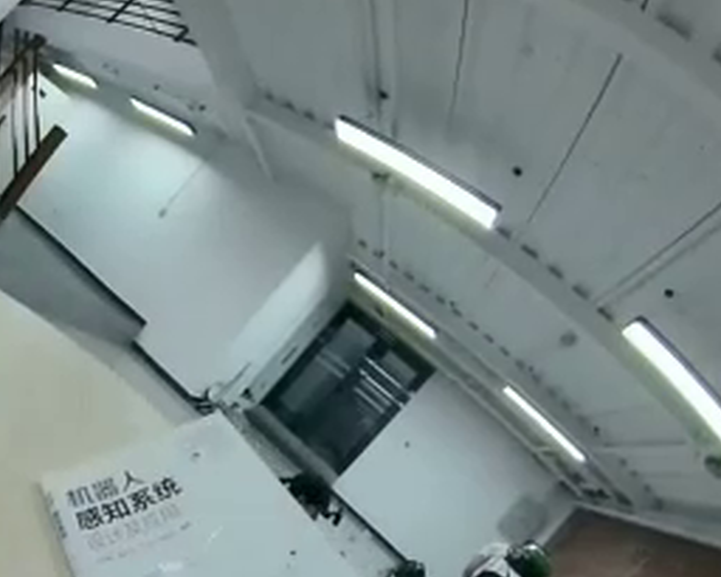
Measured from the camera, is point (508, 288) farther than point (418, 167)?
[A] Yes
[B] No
A
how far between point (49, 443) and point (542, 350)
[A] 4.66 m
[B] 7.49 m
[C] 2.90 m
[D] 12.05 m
A
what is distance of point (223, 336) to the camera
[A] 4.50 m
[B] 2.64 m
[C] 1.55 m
A
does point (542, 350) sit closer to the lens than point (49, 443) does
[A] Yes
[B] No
B
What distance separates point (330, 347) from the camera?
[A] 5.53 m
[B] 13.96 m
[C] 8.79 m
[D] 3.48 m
A
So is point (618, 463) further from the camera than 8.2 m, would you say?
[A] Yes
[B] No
B
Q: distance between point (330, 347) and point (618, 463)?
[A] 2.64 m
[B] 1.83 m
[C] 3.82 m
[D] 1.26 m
C
